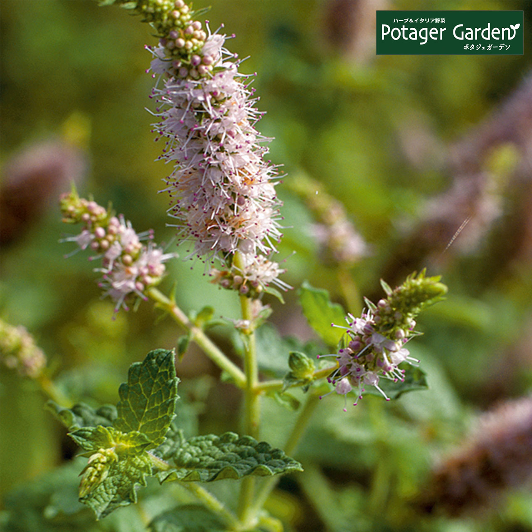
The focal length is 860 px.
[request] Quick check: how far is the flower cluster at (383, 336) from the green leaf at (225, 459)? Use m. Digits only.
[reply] 0.037
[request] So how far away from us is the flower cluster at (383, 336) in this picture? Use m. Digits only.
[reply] 0.144
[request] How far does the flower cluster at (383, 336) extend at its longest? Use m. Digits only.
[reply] 0.025
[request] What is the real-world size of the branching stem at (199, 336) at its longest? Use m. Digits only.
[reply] 0.028
